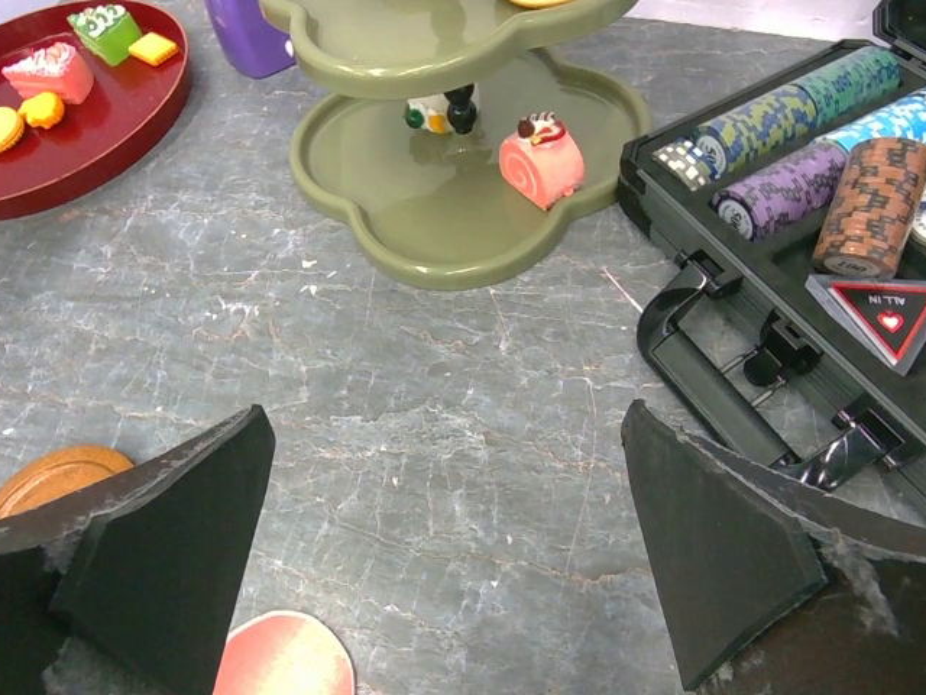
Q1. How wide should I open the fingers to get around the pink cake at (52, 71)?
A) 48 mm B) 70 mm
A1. B

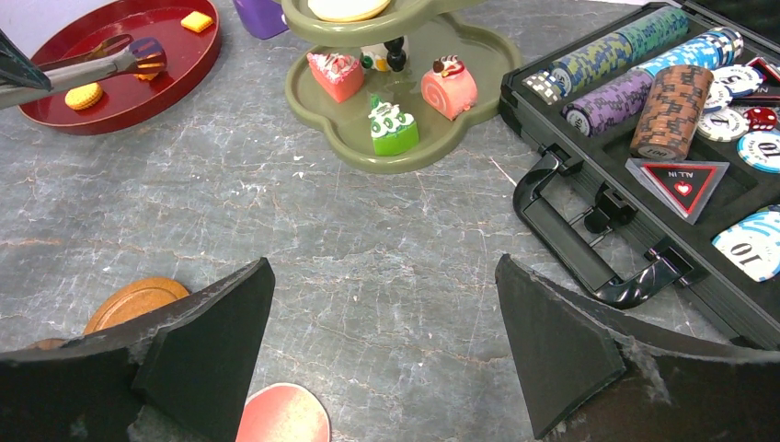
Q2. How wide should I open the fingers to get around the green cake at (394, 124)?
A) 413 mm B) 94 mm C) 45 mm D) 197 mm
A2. C

